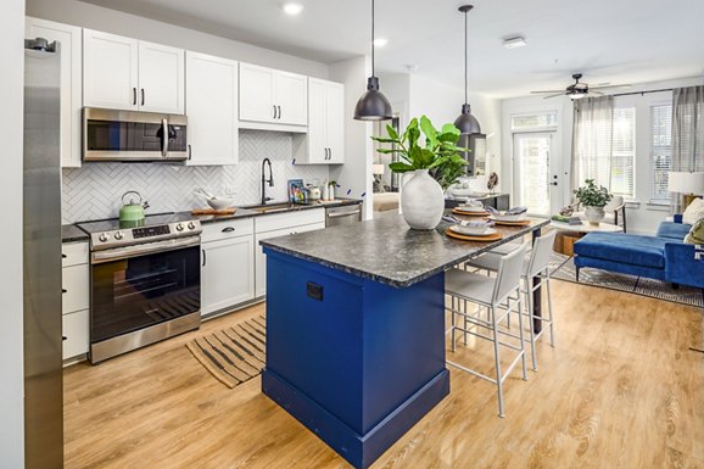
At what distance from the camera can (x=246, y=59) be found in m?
4.48

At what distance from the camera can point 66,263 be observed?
271cm

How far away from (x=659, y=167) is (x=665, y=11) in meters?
4.34

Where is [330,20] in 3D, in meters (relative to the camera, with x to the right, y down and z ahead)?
(-0.20, -2.02, 3.83)

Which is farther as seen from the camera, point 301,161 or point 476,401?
point 301,161

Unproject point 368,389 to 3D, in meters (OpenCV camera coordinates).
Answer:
(0.08, 0.72, 1.90)

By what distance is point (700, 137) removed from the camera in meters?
6.68

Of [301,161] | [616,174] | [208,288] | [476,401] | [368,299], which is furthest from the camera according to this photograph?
[616,174]

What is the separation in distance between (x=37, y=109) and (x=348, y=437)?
183cm

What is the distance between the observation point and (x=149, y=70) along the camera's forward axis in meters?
3.32

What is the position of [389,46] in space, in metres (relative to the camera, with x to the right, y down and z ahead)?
(0.43, -2.20, 4.77)

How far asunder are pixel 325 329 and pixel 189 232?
70.9 inches

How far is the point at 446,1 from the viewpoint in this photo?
138 inches

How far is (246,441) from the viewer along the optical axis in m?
2.09

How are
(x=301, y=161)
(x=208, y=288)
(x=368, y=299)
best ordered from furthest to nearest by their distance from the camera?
(x=301, y=161)
(x=208, y=288)
(x=368, y=299)

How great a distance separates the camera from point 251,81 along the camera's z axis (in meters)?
4.07

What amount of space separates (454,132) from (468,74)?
13.7 feet

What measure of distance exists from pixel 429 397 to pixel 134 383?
6.19 ft

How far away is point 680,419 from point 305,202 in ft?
12.1

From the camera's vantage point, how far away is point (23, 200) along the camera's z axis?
1330mm

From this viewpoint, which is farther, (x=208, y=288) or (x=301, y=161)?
(x=301, y=161)

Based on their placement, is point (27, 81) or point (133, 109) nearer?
point (27, 81)

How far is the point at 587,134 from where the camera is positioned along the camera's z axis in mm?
7837
